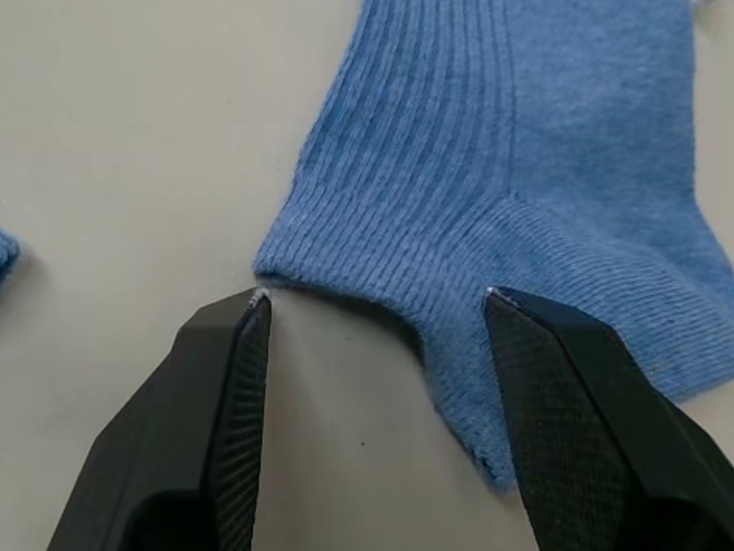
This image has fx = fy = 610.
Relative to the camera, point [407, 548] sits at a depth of 4in.
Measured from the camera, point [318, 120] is 4in away.
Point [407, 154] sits 4in from the camera.
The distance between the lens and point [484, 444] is 4in.
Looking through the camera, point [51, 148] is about 4in away.
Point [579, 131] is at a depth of 5in.
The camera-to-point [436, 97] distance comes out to 4in.
